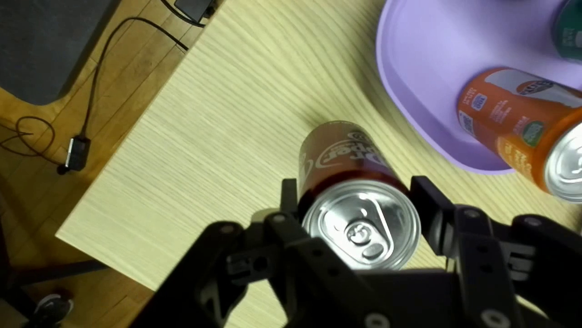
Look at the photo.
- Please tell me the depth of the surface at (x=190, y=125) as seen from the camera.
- 27.4 cm
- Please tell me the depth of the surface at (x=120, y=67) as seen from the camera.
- 96.1 cm
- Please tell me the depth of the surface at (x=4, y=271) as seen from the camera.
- 110.5 cm
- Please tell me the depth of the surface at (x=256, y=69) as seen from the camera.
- 25.6 cm
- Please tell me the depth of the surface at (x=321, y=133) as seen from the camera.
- 21.5 cm
